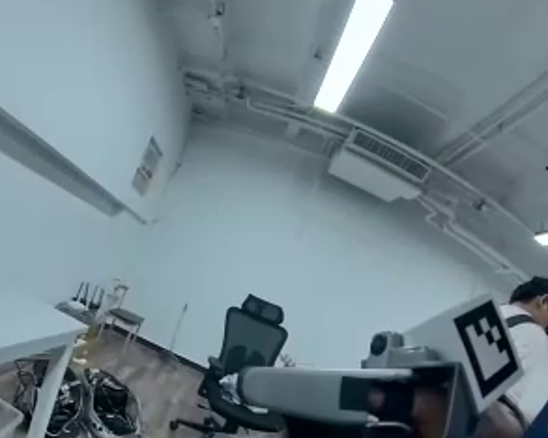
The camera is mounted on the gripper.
Subtracting the depth of the spot at (236, 337) from that of the spot at (195, 42) gives 0.6 meters.
Between the spot at (10, 306) and the spot at (365, 176), the greater distance from the camera belongs to the spot at (365, 176).
Of the spot at (277, 193) and the spot at (81, 410), the one with the larger depth is the spot at (277, 193).
distance from the spot at (356, 259) to the spot at (236, 337) is roughly 2.1 meters
The spot at (356, 259) has a depth from the camera of 3.6 meters.
The straight-line distance between the spot at (10, 306) and the spot at (277, 193) is 3.2 meters.
